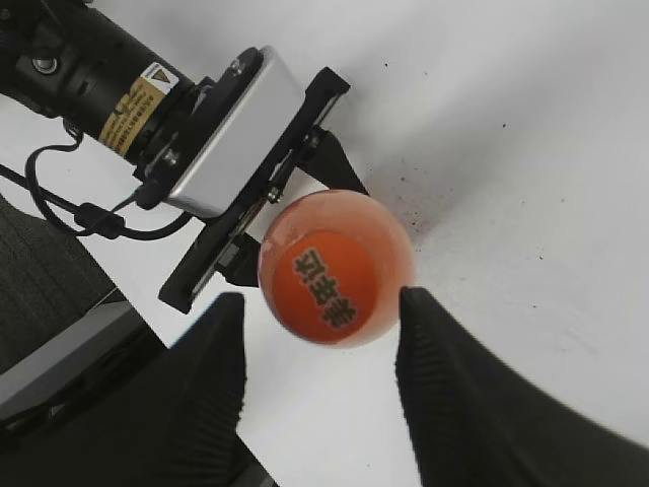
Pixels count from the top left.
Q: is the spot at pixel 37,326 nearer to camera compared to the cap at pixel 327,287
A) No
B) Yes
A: A) No
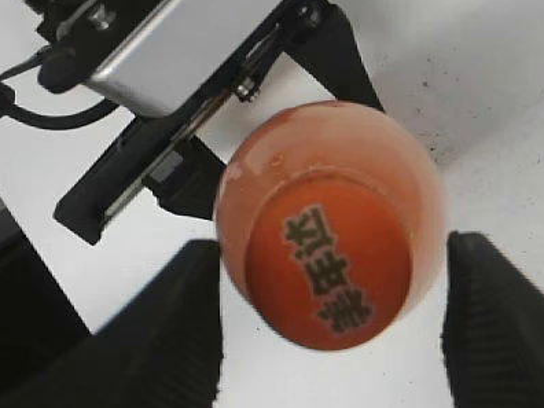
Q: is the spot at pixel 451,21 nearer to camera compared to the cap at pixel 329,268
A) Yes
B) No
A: B) No
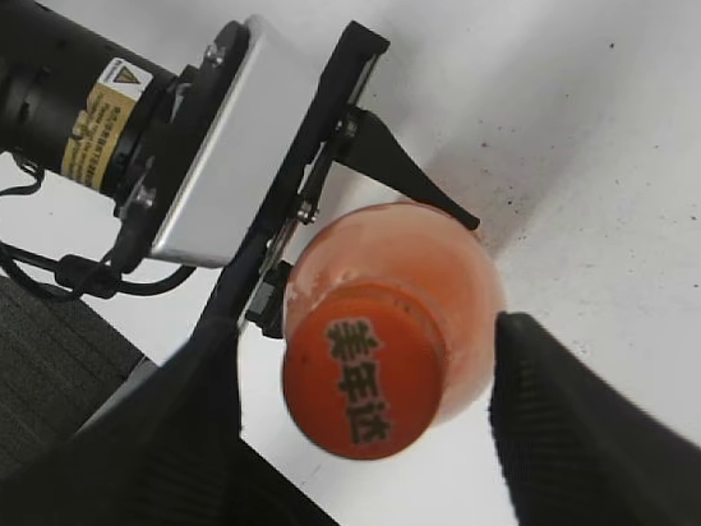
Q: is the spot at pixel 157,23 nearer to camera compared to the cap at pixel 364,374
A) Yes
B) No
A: B) No
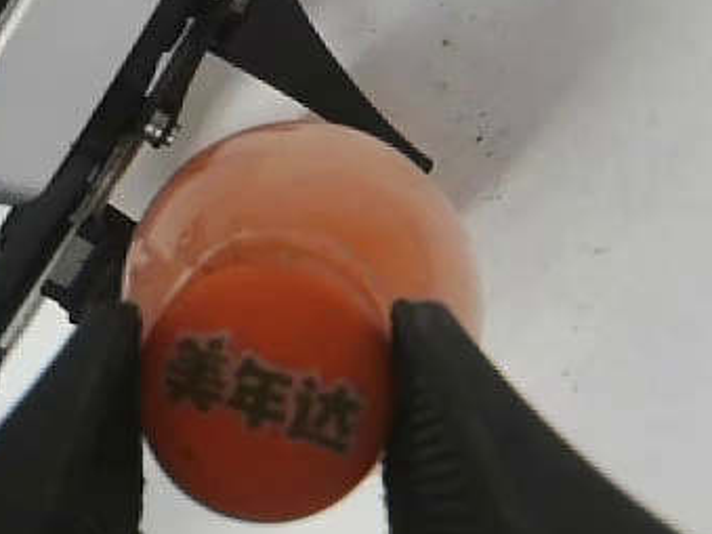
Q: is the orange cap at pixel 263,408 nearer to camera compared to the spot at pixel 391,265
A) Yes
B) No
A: A) Yes
